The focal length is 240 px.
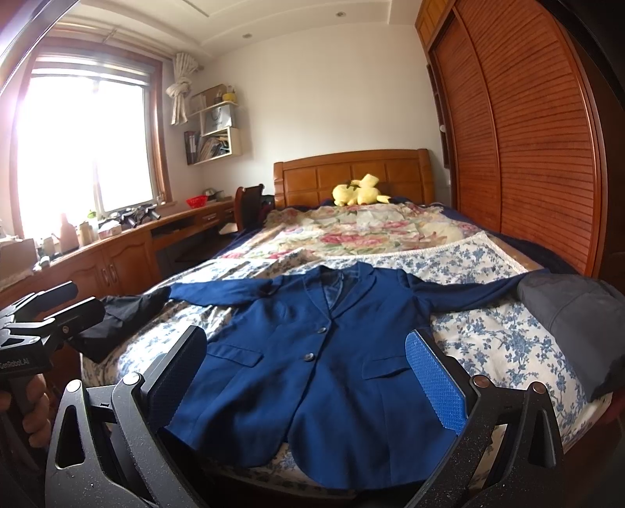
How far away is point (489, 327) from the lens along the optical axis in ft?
1.267

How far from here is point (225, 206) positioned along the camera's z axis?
2.157m

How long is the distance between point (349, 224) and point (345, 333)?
4.093 ft

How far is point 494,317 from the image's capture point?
408 mm

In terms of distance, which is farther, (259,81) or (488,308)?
(259,81)

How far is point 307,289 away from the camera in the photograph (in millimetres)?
712

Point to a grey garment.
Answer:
[578, 321]

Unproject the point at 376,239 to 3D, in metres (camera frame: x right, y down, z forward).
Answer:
(0.350, -0.100, 1.168)

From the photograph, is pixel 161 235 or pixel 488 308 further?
pixel 161 235

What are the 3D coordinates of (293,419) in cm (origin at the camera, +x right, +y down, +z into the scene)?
(-1.7, 21.4, 27.2)

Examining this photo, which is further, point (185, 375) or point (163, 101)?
point (163, 101)

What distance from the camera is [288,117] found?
201.6 cm

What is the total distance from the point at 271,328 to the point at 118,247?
3.628 feet

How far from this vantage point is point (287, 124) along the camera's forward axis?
2044 mm

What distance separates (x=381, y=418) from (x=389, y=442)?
0.037 meters

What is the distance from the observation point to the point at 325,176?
6.762ft

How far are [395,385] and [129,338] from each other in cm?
64.4

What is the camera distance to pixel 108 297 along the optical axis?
59.7 centimetres
